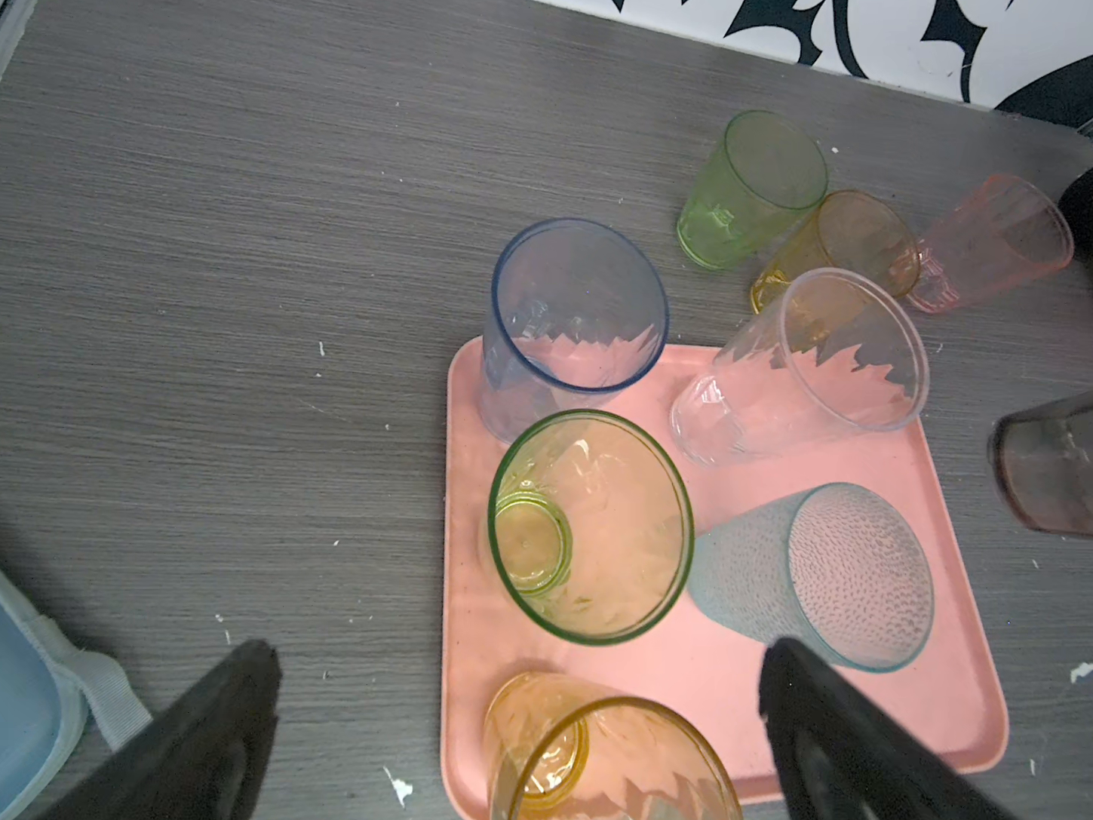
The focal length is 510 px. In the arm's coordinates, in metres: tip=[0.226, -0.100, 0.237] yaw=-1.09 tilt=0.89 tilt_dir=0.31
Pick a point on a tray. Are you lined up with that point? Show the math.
Tray: at (690, 664)
Going straight down, the gripper lands at: (433, 633)
Error right in the image ≈ 0.162 m
Error up in the image ≈ -0.019 m
Image right, in the arm's axes = (cos(yaw), sin(yaw)) = (cos(-1.09), sin(-1.09)) = (0.462, -0.887)
Image up, in the arm's axes = (-sin(yaw), cos(yaw)) = (0.887, 0.462)
Move = error right × image right + error up × image up = 0.162 × (0.462, -0.887) + (-0.019) × (0.887, 0.462) = (0.058, -0.152) m
Target = tip + move = (0.226, -0.100) + (0.058, -0.152) = (0.284, -0.252) m
Length of the move = √(0.058² + (-0.152)²) = 0.163 m
Lined up (within 0.02 m)? 0.163 ≥ 0.02, so no
